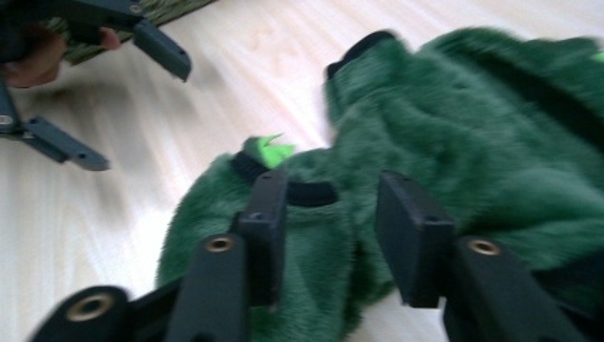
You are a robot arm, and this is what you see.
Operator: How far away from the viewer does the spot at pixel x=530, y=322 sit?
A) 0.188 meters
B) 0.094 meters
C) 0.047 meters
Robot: C
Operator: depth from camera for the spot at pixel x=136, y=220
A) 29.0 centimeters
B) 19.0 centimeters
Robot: B
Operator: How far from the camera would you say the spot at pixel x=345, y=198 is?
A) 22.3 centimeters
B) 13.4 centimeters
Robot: B
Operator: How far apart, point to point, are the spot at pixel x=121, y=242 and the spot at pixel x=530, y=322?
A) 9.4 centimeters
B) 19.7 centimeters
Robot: B
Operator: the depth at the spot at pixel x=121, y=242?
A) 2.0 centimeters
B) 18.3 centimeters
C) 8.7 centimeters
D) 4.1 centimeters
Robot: B
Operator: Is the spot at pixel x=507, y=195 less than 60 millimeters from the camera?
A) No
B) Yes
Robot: A
